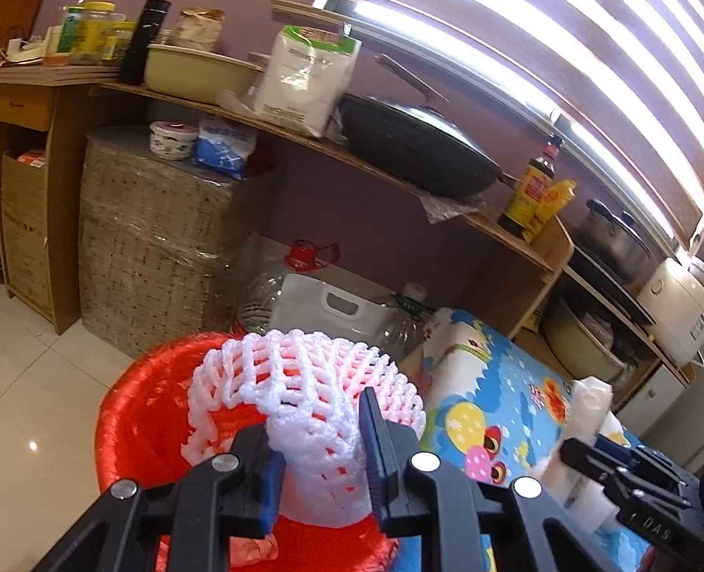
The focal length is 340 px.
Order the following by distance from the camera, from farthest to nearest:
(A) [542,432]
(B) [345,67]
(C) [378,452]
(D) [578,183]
(D) [578,183] → (B) [345,67] → (A) [542,432] → (C) [378,452]

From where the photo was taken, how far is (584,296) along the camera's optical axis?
2.637ft

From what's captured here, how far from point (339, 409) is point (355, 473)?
0.071 feet

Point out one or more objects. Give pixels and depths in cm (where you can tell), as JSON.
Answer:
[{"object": "wrapped box", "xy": [151, 245], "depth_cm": 60.8}, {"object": "packet", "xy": [587, 410], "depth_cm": 17.9}, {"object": "white foam fruit net", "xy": [305, 388]}, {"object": "wooden shelf", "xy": [402, 181], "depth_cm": 53.7}, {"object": "red bin", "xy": [146, 427], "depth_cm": 24.3}]

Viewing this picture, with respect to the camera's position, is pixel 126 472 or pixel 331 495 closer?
pixel 331 495

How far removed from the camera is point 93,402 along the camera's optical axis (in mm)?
621

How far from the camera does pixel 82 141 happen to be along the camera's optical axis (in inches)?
20.83

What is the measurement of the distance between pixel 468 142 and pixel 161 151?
0.532 metres

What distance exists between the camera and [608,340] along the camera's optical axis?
633 mm

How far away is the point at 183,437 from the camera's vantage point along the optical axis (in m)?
0.298

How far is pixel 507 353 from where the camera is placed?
0.572 meters

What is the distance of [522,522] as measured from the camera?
5.3 cm

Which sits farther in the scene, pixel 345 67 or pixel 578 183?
pixel 578 183

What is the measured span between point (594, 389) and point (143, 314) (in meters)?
0.830

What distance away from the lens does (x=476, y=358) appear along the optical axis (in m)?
0.504

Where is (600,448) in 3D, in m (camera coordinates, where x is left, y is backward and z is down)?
(-0.189, -0.180, 0.114)

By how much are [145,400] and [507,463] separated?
394 mm

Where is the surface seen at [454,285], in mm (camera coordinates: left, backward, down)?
(-291, -938, -5)
